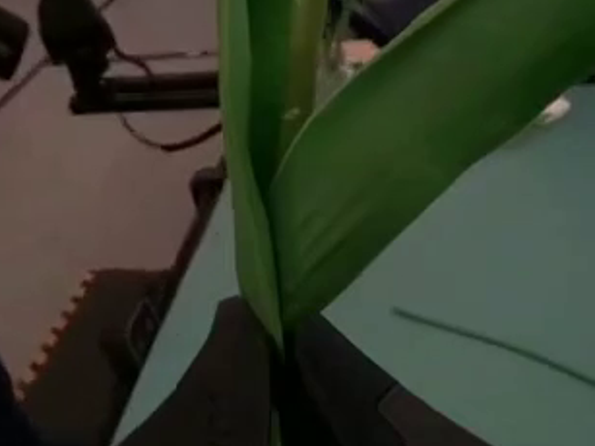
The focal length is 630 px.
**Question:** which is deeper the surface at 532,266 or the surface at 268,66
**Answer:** The surface at 532,266

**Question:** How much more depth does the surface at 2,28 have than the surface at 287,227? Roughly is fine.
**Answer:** 42 cm

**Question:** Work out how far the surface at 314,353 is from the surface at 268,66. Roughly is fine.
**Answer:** 5 cm

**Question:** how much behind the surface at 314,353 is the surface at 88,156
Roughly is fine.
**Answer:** 235 cm

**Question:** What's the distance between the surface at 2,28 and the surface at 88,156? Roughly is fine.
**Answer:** 200 cm

